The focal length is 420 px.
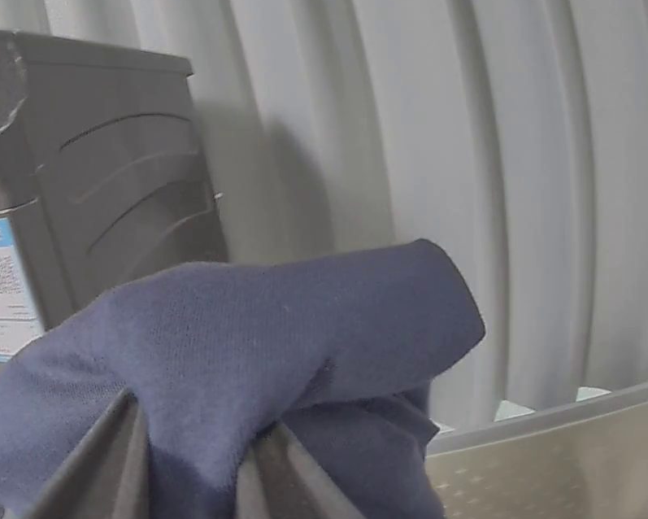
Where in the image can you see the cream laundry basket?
[603, 489]

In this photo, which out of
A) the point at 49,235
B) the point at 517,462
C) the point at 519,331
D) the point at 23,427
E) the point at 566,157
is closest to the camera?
the point at 23,427

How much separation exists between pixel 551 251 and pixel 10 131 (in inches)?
33.56

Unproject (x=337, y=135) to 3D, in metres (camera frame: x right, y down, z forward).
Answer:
(0.028, -0.207, 0.713)

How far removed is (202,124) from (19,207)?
20.03 inches

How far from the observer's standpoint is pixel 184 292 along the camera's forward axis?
0.292 ft

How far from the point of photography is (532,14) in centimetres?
63.2

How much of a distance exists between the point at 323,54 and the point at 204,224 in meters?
0.36

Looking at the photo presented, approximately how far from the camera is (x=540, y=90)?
0.69m

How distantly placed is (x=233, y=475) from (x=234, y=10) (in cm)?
80.1

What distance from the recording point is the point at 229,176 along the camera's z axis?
2.419ft

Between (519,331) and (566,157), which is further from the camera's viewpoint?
(519,331)

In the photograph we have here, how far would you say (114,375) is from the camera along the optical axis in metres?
0.08

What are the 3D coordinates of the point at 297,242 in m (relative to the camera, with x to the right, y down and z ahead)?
(-0.048, -0.031, 0.824)

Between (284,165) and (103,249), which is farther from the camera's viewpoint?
(284,165)

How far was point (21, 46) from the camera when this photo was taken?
0.711 feet

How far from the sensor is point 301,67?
656mm

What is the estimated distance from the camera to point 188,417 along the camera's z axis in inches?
3.05
